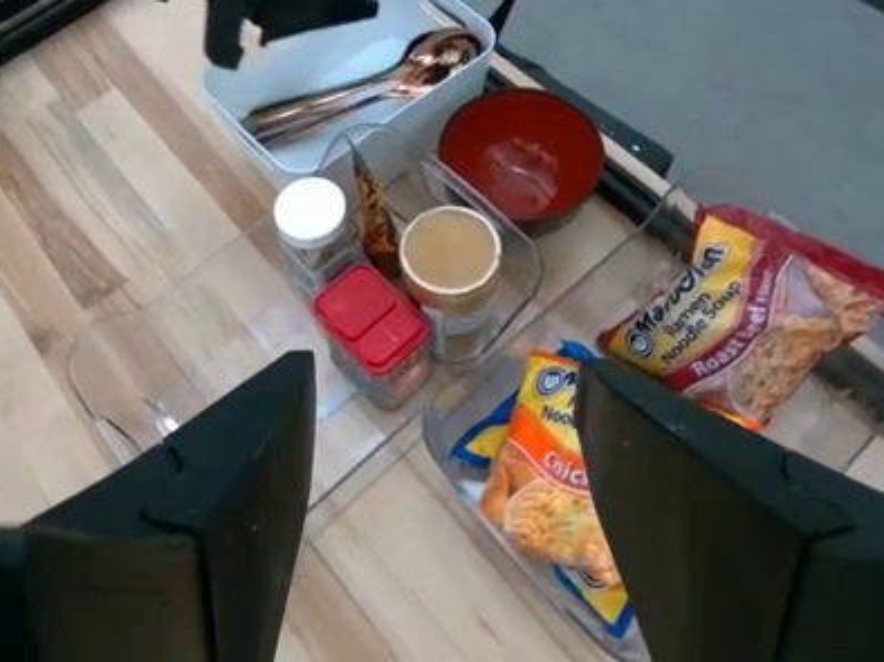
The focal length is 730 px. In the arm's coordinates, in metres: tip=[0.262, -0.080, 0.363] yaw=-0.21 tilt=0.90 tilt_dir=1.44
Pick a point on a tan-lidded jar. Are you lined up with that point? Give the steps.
Tan-lidded jar: at (449, 236)
Where the gripper would land if lowered straight down: (464, 616)
Offset right in the image ~ 0.003 m
Offset up in the image ~ 0.192 m
Image right, in the arm's axes = (cos(yaw), sin(yaw)) = (cos(-0.21), sin(-0.21)) = (0.978, -0.208)
Image up, in the arm's axes = (-sin(yaw), cos(yaw)) = (0.208, 0.978)
Move = offset right * image right + offset up * image up = 0.003 * (0.978, -0.208) + 0.192 * (0.208, 0.978) = (0.043, 0.187) m
New position = tip + move = (0.262, -0.080) + (0.043, 0.187) = (0.305, 0.107) m
Length of the move = sqrt(0.043**2 + 0.187**2) = 0.192 m
Lined up (within 0.02 m)? 0.192 >= 0.02, so no
